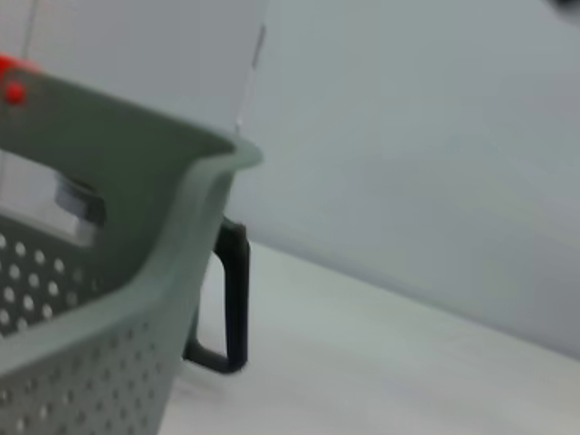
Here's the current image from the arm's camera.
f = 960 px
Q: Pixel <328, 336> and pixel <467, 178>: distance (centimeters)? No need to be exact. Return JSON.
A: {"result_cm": 23}
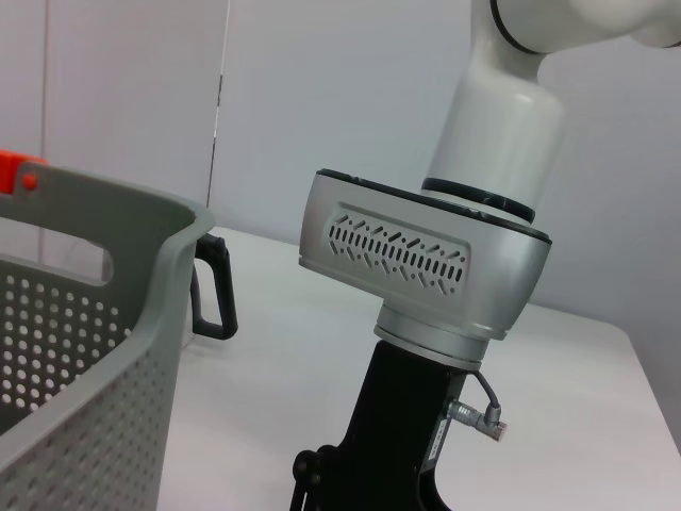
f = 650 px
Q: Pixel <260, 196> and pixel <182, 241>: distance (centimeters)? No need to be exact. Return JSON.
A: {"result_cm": 64}
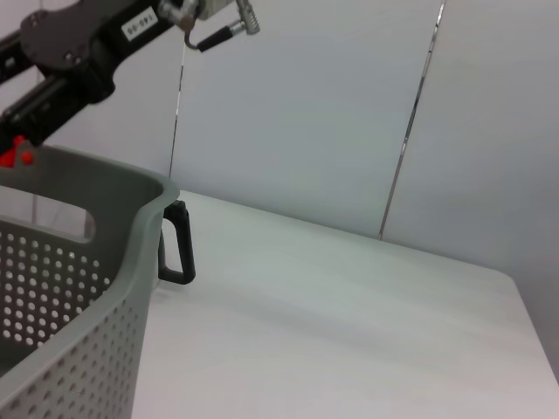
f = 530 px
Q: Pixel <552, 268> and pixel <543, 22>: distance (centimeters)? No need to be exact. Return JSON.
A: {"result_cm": 38}
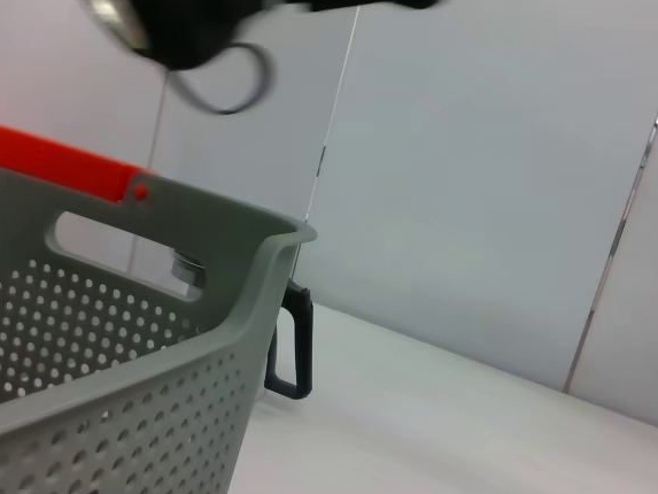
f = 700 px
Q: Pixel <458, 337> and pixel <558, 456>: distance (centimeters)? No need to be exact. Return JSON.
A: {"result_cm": 26}
